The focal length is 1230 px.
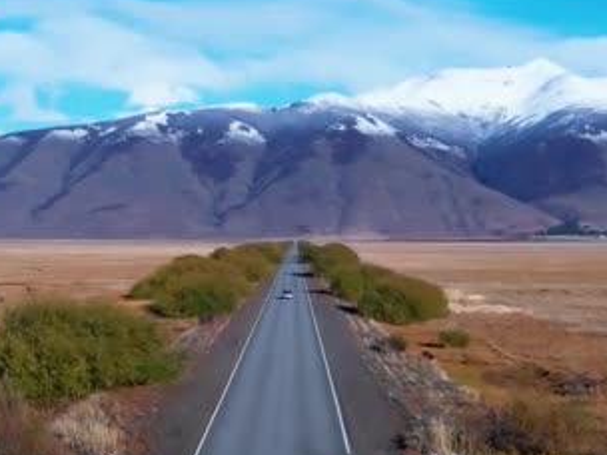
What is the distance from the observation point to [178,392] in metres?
35.2

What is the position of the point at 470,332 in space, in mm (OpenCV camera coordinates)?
(8345, 5251, 61936)

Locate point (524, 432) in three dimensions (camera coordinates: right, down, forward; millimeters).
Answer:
(4550, 4223, 25548)

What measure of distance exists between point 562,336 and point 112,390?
29504 mm

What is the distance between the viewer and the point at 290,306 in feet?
237

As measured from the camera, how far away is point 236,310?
231 feet

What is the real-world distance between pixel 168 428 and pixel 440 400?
8.94 m

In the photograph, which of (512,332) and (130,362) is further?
(512,332)

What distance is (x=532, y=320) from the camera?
69410mm

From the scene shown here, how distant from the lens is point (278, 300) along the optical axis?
77.9 metres

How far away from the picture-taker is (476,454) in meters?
24.5

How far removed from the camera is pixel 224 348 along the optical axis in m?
47.6

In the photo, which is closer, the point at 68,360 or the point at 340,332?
the point at 68,360

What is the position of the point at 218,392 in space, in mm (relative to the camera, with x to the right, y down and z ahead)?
(-2355, 4571, 34278)

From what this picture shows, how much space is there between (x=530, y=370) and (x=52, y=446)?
23.4 m

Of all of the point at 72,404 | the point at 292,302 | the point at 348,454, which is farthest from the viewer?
the point at 292,302

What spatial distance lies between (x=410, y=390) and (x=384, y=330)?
86.6 ft

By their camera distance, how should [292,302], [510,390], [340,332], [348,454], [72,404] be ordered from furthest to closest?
[292,302] > [340,332] > [510,390] > [72,404] > [348,454]

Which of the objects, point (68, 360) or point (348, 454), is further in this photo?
point (68, 360)

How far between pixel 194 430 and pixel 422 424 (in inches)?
212

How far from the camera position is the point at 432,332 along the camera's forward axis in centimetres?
6324

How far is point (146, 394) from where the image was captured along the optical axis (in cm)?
3511

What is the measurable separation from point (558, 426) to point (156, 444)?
850cm
